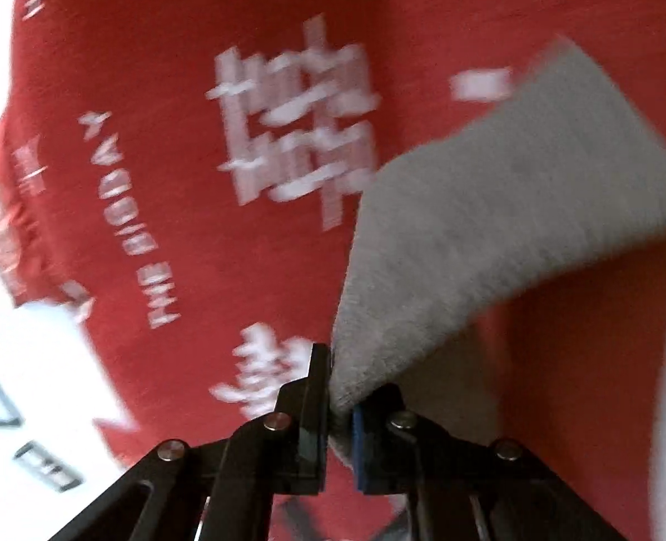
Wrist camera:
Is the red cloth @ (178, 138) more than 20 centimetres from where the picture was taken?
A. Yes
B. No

A.

